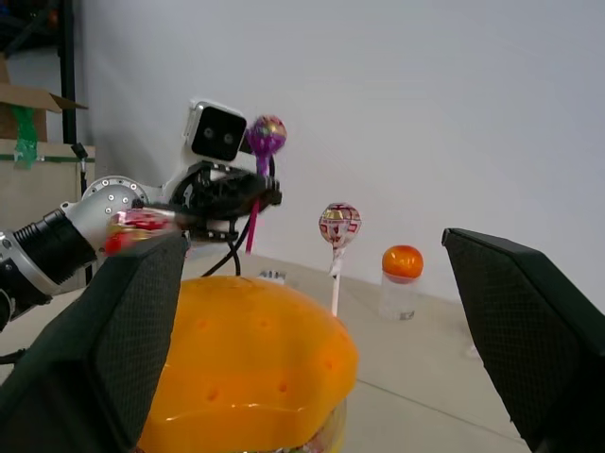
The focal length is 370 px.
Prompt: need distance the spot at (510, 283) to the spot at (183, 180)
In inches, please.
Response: 10.5 inches

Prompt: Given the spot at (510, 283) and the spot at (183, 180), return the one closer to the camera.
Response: the spot at (510, 283)

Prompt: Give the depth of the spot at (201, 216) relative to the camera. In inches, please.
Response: 11.7 inches

